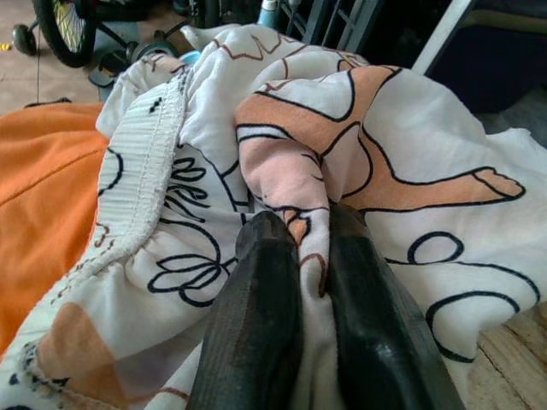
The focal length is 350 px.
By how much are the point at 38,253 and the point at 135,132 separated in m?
0.05

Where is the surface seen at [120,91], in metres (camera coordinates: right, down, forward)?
(-0.066, -0.047, 0.150)

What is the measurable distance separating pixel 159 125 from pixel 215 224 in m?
0.04

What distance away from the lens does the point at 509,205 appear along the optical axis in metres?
0.09

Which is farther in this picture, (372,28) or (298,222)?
(372,28)

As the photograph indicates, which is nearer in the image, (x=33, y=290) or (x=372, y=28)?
(x=33, y=290)

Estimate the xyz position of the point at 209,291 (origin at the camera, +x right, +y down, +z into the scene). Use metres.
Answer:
(-0.016, 0.024, 0.090)

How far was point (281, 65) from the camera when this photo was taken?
116mm

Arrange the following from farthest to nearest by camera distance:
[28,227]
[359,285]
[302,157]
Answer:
1. [28,227]
2. [302,157]
3. [359,285]

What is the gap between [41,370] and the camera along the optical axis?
0.07 meters

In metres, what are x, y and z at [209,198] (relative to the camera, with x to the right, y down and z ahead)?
(-0.018, 0.000, 0.104)

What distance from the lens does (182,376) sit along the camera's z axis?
6.7 cm

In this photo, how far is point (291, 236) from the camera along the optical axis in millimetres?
74

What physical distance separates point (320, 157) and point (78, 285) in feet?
0.22

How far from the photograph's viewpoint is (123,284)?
0.08m

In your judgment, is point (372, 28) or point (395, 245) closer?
point (395, 245)

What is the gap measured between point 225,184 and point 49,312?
5.3 cm

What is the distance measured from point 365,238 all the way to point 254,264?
0.02 metres

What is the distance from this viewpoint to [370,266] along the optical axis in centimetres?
6.5

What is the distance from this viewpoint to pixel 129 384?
0.255 ft

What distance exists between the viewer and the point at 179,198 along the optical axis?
0.10 m

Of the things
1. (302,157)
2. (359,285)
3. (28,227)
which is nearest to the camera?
(359,285)

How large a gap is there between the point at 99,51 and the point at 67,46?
148mm
